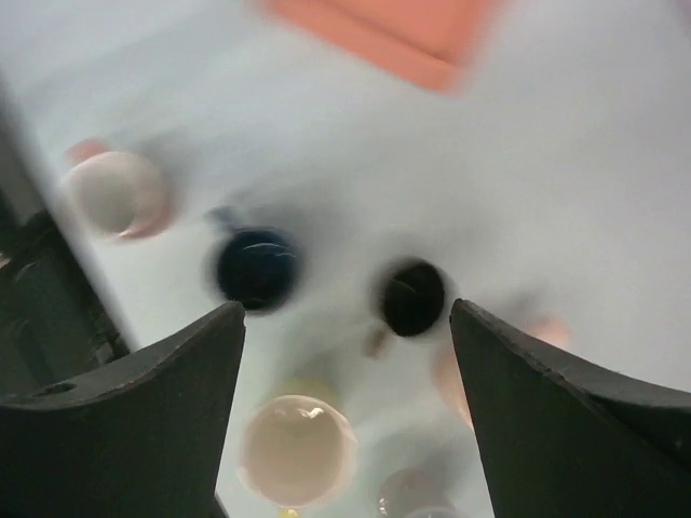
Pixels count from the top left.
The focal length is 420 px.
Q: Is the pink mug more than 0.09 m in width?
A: No
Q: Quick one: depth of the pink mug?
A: 0.341 m
